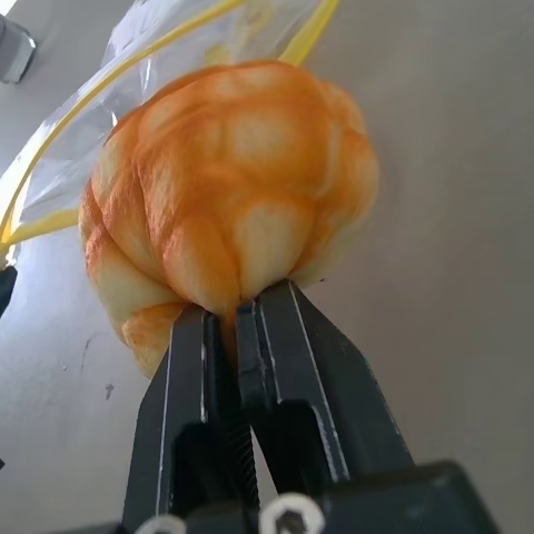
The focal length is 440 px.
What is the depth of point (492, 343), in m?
0.113
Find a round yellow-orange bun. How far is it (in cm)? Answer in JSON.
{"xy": [230, 188], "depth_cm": 7.6}
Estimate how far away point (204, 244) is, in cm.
7.5
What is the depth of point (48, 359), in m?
0.287
